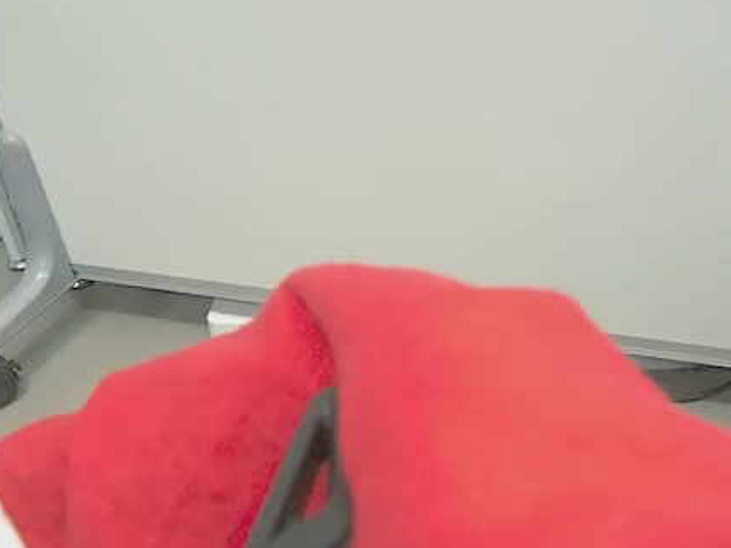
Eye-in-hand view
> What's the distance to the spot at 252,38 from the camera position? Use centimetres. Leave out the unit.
76.7
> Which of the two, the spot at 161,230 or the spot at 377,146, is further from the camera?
spot at 161,230
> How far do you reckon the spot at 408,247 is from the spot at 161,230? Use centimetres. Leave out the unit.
28.7
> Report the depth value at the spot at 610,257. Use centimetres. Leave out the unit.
75.5
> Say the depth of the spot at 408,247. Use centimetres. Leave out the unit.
82.4
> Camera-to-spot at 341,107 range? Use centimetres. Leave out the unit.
77.0
